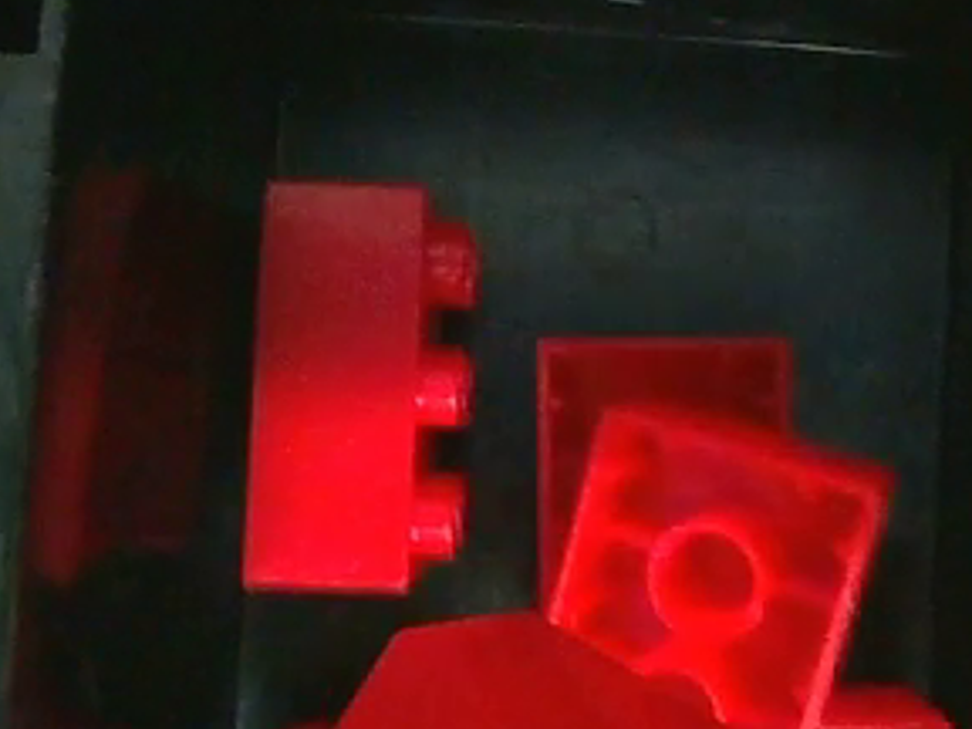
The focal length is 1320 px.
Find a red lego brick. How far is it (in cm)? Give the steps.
Position in the image: (723, 538)
Edges: (574, 528), (853, 619)
Apparent size = sqrt((853 - 574)**2 + (619 - 528)**2) = 293 px
Real size ~ 3.2 cm
Depth = focal length * real size / apparent size = 1320 * 3.2 / 293 = 14.4 cm
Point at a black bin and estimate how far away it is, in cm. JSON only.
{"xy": [858, 32], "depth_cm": 18.3}
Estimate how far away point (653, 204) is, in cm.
19.0
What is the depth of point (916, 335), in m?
0.191
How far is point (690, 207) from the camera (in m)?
0.190
